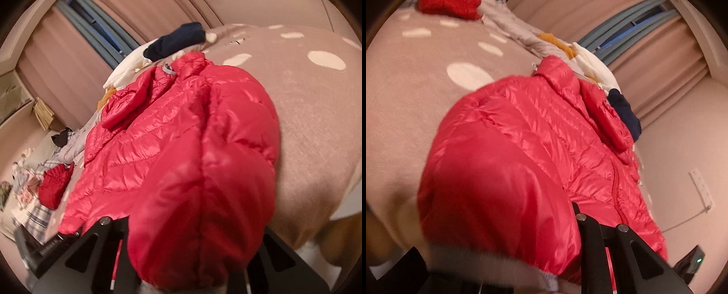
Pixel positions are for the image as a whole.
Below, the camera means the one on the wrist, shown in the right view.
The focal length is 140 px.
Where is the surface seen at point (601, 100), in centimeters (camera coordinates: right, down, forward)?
(12.0, -12.2, 27.2)

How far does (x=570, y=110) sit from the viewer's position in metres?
0.217

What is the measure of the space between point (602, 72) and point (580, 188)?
0.799m

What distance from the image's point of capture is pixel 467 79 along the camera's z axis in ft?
0.427

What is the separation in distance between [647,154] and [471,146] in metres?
1.526

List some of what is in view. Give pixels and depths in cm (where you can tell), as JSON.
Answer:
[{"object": "dotted pink bedspread", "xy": [411, 109]}, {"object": "red puffer jacket", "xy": [529, 144], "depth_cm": 10.6}]

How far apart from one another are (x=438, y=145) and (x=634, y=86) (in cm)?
159.6

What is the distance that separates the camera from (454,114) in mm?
84

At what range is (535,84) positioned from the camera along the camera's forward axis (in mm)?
183

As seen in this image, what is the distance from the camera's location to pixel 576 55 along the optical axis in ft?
2.051

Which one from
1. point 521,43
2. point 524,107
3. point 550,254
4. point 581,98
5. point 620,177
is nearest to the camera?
point 550,254

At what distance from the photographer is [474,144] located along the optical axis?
0.232 feet

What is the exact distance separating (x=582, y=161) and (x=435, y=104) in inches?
6.82

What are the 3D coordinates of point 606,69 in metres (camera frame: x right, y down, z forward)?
(0.389, -0.557, 0.705)

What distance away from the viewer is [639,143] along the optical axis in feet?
4.321

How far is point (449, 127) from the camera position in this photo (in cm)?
7.6

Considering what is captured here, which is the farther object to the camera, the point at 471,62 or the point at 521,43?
the point at 521,43

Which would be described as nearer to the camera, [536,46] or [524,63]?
[524,63]
